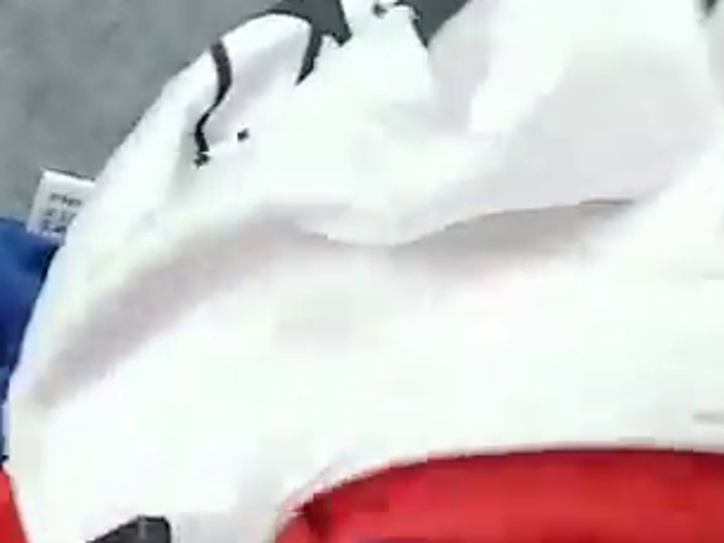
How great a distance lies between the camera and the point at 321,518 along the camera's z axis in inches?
5.34

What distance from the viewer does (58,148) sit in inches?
8.87

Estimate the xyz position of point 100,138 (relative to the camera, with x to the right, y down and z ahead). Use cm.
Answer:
(-5.5, -2.9, 22.7)

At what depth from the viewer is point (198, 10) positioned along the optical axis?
0.771 ft

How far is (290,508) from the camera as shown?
0.449ft

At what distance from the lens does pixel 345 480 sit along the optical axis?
0.447 feet

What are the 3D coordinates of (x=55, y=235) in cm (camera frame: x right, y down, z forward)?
(-6.2, -0.7, 21.4)

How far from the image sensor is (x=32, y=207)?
0.221m

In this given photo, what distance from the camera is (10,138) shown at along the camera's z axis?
0.733 feet

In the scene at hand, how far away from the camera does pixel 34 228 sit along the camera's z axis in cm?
21.4

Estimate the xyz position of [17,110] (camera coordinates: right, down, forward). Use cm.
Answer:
(-7.3, -3.4, 22.4)

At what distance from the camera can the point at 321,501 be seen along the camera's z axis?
0.447 ft
